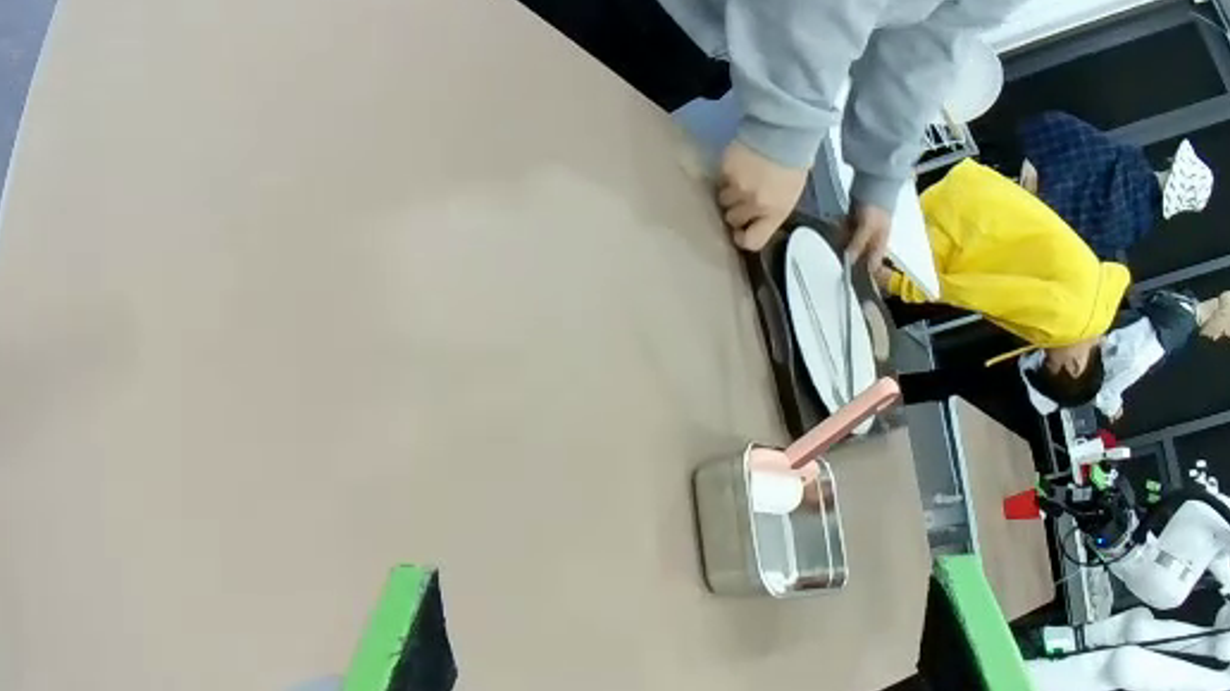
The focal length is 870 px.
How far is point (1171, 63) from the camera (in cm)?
428.3
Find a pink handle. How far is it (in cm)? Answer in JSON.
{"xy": [880, 394], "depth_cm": 72.1}
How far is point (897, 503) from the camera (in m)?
1.126
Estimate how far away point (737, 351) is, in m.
0.821
